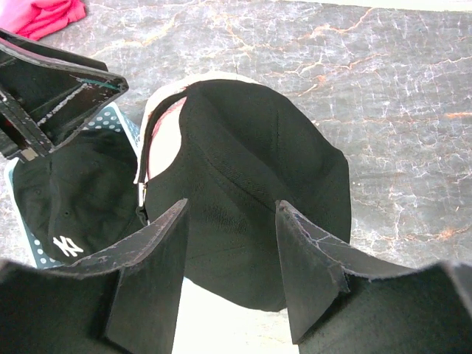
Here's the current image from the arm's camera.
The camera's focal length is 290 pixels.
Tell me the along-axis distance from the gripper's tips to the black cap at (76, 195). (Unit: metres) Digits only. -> 0.121
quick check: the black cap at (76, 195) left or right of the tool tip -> left
